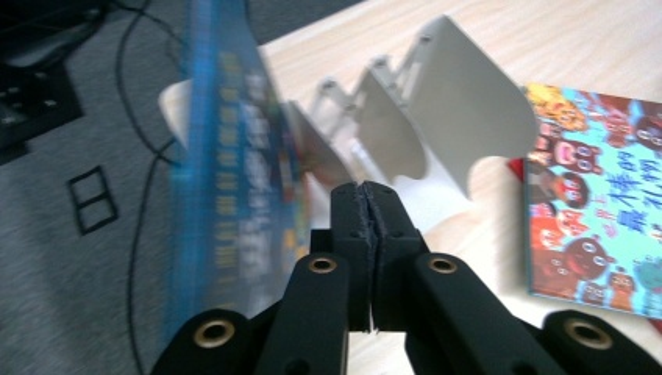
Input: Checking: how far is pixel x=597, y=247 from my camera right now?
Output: 35.5 centimetres
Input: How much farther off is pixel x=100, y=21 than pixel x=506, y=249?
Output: 90.6 centimetres
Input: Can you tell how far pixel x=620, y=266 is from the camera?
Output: 34.8 centimetres
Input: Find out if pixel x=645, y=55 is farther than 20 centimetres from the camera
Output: yes
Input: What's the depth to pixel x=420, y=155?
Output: 29.3 centimetres
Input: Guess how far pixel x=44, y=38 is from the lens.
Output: 122.7 centimetres
